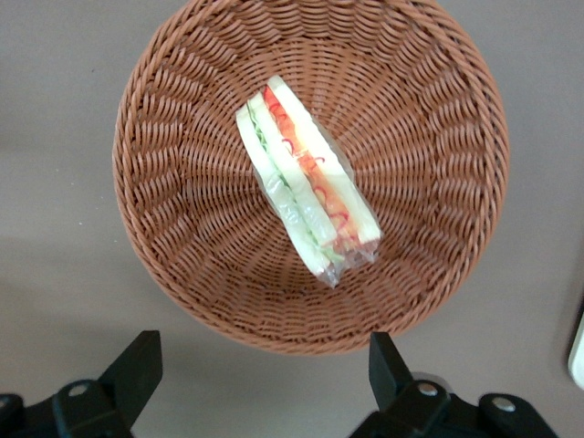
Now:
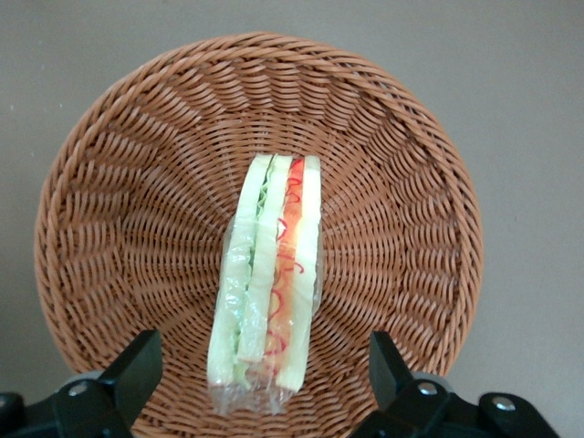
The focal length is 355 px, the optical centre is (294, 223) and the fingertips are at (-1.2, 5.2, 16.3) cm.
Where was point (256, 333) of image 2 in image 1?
[321, 222]
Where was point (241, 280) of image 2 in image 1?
[286, 199]
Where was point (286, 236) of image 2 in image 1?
[295, 147]
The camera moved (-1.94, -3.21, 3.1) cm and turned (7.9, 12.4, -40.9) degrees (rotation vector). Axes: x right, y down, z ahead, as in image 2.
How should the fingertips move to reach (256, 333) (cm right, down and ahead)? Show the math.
Match in image 1: (321, 222)
Lens distortion: small
With the camera's turn undone = (321, 222) rotated by (-7.9, -12.4, 40.9) degrees = (227, 259)
Parallax in y = 259 - 333 = -74 px
Pixels from centre = 259 - 223 = 36 px
Depth = (focal length · move down - pixels from centre · move ahead) / parallax = (355 · (-3.21) - 36 · 3.1) / (-74) = (-1139.55 - 111.6) / (-74) = -1251.15 / (-74) = 16.9 cm
Right of the camera = (x - centre x) · depth / focal length = (256 - 294) · 16.9 / 355 = -1.8 cm
Down from the camera = (y - centre y) · depth / focal length = (333 - 223) · 16.9 / 355 = 5.2 cm
From the fingertips = (right, down, depth) - fingertips = (-1.8, 5.2, 16.9) - (-1.2, 5.2, 16.3) = (-0.6, 0.0, 0.6) cm
If I closed now, would that point be between the fingertips? maybe
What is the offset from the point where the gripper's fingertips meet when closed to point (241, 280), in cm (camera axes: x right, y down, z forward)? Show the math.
Match in image 1: (286, 199)
Lens distortion: small
With the camera's turn undone = (286, 199) rotated by (-7.9, -12.4, 40.9) degrees = (215, 218)
Parallax in y = 218 - 280 = -62 px
Pixels from centre = 218 - 223 = -5 px
Depth = (focal length · move down - pixels from centre · move ahead) / parallax = (355 · (-3.21) - (-5) · 3.1) / (-62) = (-1139.55 - (-15.5)) / (-62) = -1124.05 / (-62) = 18.1 cm
Right of the camera = (x - centre x) · depth / focal length = (241 - 294) · 18.1 / 355 = -2.7 cm
Down from the camera = (y - centre y) · depth / focal length = (280 - 223) · 18.1 / 355 = 2.9 cm
From the fingertips = (right, down, depth) - fingertips = (-2.7, 2.9, 18.1) - (-1.2, 5.2, 16.3) = (-1.5, -2.3, 1.8) cm
If I closed now, would that point be between the fingertips? no
